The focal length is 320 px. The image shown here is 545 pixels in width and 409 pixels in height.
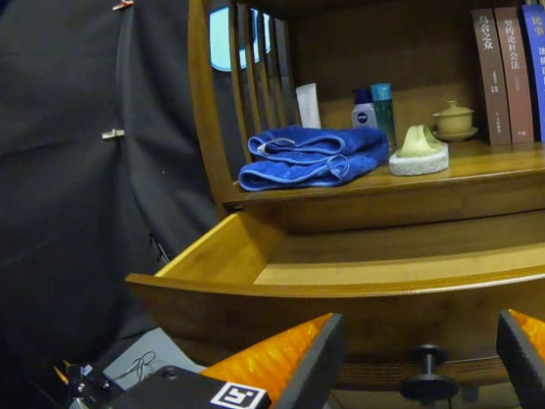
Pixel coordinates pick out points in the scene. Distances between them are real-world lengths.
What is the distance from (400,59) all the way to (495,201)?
1.285 ft

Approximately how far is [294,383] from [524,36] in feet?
1.794

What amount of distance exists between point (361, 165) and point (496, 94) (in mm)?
254

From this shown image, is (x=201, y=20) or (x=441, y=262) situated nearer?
(x=441, y=262)

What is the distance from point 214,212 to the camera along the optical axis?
134.0 centimetres

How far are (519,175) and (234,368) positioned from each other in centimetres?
32.0

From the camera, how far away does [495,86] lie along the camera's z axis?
0.366 meters

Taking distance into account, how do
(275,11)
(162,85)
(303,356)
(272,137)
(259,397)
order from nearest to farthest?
(259,397), (303,356), (272,137), (275,11), (162,85)

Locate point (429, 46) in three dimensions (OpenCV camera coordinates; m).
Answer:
(0.281, -0.370, 0.515)

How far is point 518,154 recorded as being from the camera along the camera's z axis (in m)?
0.313

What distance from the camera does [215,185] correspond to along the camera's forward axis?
1.413ft

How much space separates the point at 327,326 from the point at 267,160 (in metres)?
0.343

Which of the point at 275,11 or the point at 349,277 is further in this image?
the point at 275,11

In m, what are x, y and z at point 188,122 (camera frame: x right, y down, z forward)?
(-0.354, -0.343, 1.199)

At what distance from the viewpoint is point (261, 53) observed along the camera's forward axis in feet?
1.739

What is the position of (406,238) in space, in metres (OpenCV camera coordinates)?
(0.184, 0.057, 0.418)

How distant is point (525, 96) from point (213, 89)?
464 millimetres

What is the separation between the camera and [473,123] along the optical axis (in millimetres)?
510

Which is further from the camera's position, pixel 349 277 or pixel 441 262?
pixel 349 277

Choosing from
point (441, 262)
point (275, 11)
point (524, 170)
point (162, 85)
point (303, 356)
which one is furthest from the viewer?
point (162, 85)

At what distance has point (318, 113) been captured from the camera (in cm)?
61.1

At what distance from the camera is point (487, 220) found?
38.0cm

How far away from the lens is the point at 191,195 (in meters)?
1.319
